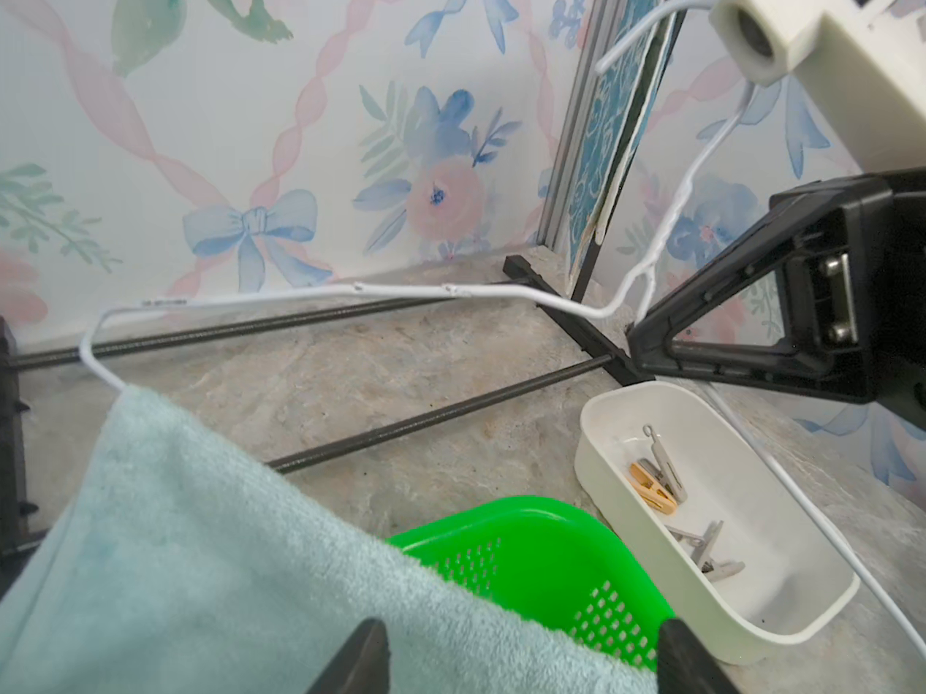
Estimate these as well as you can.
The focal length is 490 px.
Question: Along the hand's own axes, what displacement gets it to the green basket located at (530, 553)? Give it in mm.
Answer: Left: 1 mm, down: 169 mm and forward: 176 mm

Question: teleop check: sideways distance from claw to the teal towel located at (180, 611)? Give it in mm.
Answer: Left: 132 mm

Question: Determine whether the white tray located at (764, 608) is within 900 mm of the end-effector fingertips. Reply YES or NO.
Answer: YES

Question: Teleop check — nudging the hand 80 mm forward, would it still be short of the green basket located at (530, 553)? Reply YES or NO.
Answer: YES

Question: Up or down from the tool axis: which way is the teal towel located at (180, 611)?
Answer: Down

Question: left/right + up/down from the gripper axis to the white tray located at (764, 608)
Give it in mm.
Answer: Right: 200 mm and down: 283 mm

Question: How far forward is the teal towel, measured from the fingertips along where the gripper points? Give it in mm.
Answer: Roughly 62 mm

